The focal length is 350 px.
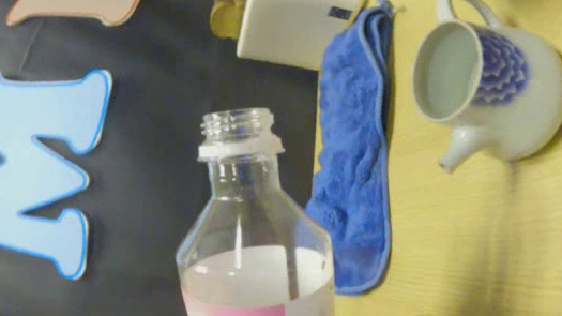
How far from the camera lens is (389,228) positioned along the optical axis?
31.4 cm

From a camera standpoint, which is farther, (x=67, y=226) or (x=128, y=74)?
(x=128, y=74)

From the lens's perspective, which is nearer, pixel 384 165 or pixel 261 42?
pixel 384 165

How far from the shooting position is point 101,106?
0.521m

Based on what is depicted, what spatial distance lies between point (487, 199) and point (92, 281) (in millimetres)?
537

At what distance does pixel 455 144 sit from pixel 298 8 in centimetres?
37.0

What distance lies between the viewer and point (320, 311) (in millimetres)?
105

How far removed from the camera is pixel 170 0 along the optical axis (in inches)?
23.75

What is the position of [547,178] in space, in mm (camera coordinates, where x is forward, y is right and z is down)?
(156, 157, 9)

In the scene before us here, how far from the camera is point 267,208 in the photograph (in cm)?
10.9

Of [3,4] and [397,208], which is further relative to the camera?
[3,4]

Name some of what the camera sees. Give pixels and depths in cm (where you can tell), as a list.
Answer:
- blue cloth (354, 154): 37.3 cm
- teapot (494, 84)
- water bottle (263, 292)

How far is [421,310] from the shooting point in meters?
0.239

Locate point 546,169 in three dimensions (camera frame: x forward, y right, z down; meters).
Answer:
(0.158, 0.158, 0.004)

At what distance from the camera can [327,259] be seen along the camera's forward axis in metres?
0.111

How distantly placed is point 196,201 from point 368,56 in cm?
34.8

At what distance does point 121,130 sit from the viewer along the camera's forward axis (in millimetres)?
519

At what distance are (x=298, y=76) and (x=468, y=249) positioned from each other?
18.85 inches
